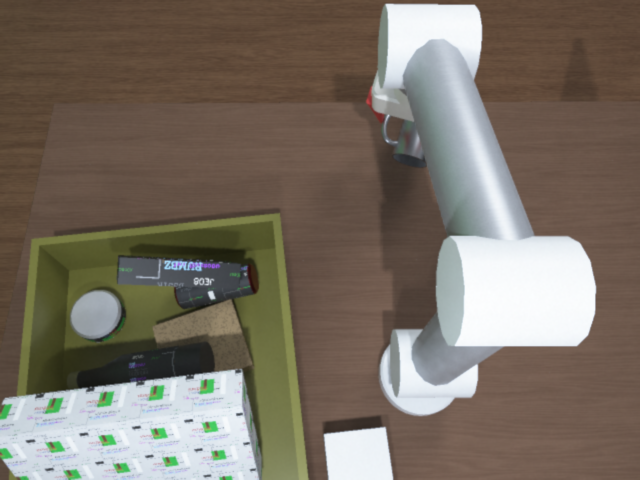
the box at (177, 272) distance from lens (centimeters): 75.6
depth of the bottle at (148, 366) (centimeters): 81.1
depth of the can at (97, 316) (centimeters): 89.2
